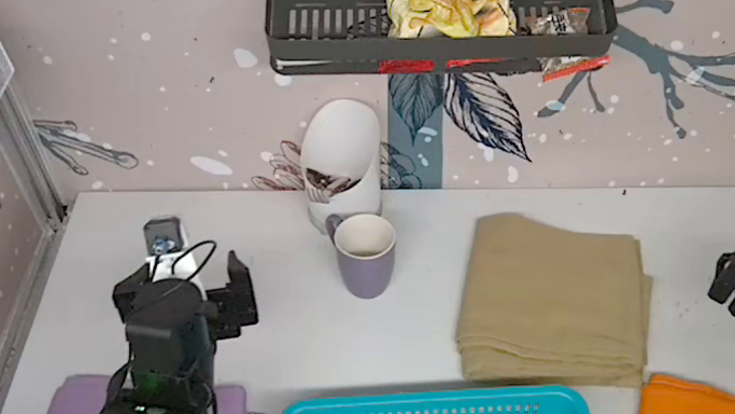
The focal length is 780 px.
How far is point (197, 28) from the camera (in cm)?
105.7
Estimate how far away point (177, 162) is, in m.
1.23
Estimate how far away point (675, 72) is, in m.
1.14
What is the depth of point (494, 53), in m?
0.91
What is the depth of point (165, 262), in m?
0.73
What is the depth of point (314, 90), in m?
1.15
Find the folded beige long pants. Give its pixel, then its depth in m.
(541, 304), 1.082 m
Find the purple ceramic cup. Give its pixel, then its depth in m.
(365, 243), 1.092 m
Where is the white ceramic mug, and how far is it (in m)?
(340, 149), 1.154 m
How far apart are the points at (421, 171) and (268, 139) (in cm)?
24.6
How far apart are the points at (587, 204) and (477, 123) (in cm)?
21.6
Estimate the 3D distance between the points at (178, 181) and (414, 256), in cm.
40.6
